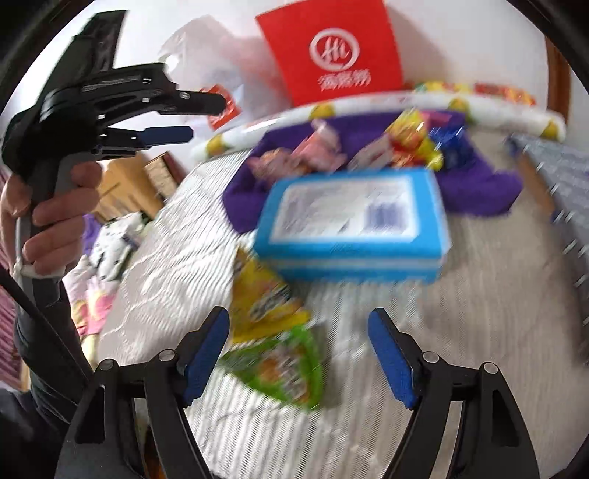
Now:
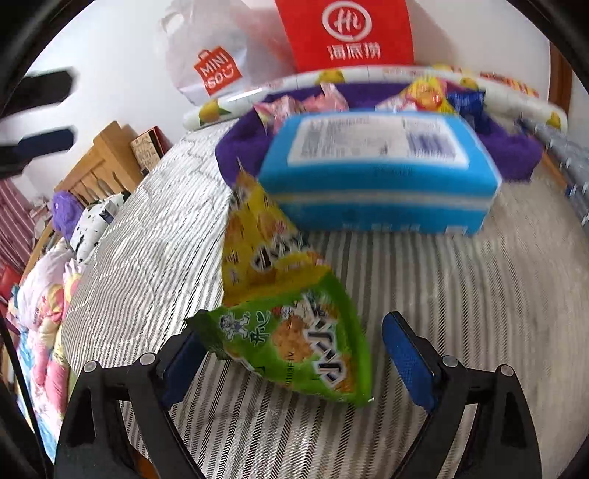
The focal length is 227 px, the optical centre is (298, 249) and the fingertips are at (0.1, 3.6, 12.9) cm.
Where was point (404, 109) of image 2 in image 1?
[380, 160]
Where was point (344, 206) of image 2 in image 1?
[317, 269]
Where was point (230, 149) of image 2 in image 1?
[233, 200]
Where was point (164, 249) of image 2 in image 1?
[186, 288]
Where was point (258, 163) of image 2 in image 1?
[255, 219]
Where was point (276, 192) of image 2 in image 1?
[266, 258]
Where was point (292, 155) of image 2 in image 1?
[274, 233]
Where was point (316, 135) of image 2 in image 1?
[294, 208]
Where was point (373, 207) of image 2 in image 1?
[338, 270]
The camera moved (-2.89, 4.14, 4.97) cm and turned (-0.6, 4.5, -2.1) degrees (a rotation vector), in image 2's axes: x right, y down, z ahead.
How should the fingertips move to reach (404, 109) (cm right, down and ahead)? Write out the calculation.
In image 1: (380, 160)
Lens distortion: too large to triangulate
Depth: about 18.2 cm
Right of the camera: about 10.8 cm
Down from the camera: about -14.4 cm
Offset = (right, down, depth) - fingertips = (10.8, -14.4, 18.2) - (0.1, 3.6, 12.9) = (10.7, -18.0, 5.3) cm
Between the fingers? no
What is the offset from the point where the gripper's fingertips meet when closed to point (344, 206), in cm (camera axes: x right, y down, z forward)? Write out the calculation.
In image 1: (317, 269)
Lens distortion: small
Without the rotation = (317, 269) rotated by (0.6, -4.5, 2.1) degrees = (298, 267)
Parallax in y = 267 - 206 = 61 px
Pixels from centre = 267 - 249 = 18 px
Depth = (focal length * move down - pixels from centre * move ahead) / parallax = (227 * 4.14 - 18 * 4.97) / 61 = (939.78 - 89.46) / 61 = 850.32 / 61 = 13.9 cm
Right of the camera = (x - centre x) * depth / focal length = (344 - 298) * 13.9 / 227 = 2.8 cm
Down from the camera = (y - centre y) * depth / focal length = (206 - 249) * 13.9 / 227 = -2.6 cm
Offset = (right, down, depth) - fingertips = (2.8, -2.6, 13.9) - (0.1, 3.6, 12.9) = (2.7, -6.2, 1.0) cm
Between the fingers? no
